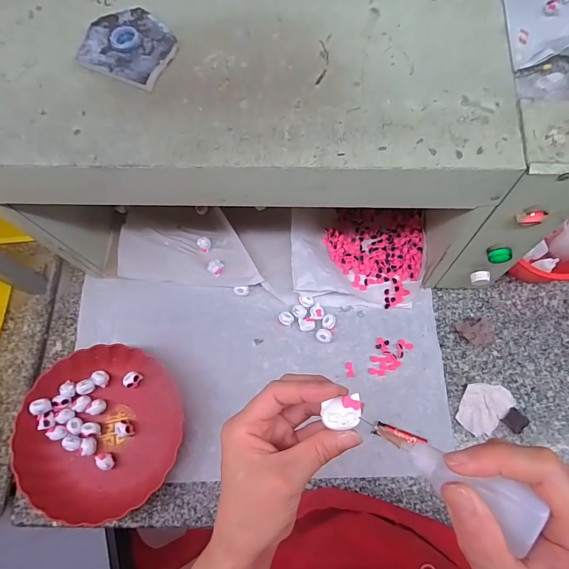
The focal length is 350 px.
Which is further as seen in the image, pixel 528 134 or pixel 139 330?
pixel 139 330

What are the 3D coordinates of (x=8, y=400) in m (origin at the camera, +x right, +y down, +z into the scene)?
(-0.443, 0.194, 0.585)

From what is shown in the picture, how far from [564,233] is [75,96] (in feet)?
2.15

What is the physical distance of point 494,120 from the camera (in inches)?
13.58

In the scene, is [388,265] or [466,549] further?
[388,265]

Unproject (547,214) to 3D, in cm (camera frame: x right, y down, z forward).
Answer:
(28.4, -7.2, 37.4)

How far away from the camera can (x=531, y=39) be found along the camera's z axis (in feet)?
2.48

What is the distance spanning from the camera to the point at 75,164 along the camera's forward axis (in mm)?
379

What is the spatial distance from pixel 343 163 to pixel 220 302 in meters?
0.34

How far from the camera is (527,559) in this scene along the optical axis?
14.6cm

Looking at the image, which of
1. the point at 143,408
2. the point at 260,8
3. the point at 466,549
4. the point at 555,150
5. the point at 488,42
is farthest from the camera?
the point at 143,408

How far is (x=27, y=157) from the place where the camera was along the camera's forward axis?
15.29 inches

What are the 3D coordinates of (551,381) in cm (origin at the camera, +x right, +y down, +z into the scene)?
(41.5, 15.3, 50.9)

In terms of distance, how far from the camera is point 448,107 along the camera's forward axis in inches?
14.03

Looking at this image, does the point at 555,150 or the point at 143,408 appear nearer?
the point at 555,150

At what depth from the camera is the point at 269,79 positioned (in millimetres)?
390

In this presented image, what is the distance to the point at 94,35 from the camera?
1.424 ft

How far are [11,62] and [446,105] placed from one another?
46.6 centimetres

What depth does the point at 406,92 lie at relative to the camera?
36.8 centimetres

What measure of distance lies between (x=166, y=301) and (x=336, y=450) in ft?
1.55

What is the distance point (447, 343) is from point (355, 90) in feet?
1.27

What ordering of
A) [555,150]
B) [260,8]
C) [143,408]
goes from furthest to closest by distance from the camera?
1. [143,408]
2. [260,8]
3. [555,150]

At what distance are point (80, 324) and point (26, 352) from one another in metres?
0.09
